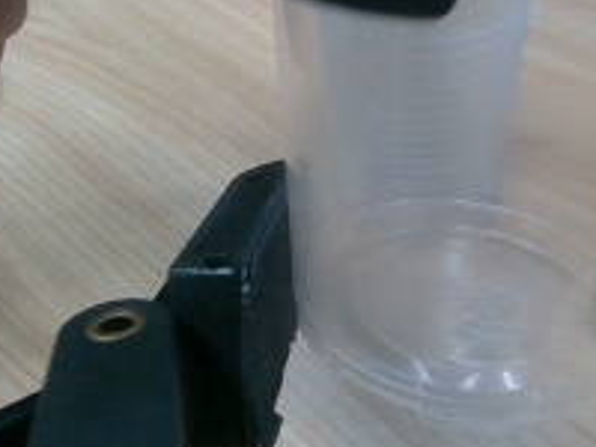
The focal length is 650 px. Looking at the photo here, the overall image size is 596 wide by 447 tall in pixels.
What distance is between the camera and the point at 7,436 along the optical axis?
7.4 centimetres

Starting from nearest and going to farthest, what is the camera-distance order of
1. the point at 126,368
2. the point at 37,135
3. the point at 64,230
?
the point at 126,368
the point at 64,230
the point at 37,135

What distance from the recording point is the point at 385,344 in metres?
0.089

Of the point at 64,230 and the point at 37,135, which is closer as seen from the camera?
the point at 64,230

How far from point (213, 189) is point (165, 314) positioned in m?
0.204

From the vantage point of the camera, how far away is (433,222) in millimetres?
78

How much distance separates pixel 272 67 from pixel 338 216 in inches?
10.36

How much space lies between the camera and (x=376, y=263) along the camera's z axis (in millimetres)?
84

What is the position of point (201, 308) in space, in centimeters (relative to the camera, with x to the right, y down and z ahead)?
(-1.1, 1.0, 7.7)

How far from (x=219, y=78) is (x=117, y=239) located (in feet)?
0.353

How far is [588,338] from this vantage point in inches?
3.31

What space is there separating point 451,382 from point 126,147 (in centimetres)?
23.7

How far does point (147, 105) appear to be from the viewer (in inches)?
12.56

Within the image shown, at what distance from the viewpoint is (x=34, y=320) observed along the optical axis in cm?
24.0

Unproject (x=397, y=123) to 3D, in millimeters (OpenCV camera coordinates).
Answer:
(12, -11, 73)

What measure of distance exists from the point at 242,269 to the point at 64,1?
36.9 cm

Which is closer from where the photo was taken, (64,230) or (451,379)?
(451,379)

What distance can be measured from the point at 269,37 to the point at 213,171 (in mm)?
108

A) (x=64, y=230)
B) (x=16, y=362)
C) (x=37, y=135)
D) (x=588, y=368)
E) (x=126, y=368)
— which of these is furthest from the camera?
(x=37, y=135)

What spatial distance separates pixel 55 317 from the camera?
24.0cm

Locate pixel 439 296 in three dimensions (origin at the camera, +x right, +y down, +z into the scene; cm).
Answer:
(1.8, 0.9, 8.3)

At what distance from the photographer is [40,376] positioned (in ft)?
0.735

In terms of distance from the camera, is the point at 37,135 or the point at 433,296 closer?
the point at 433,296
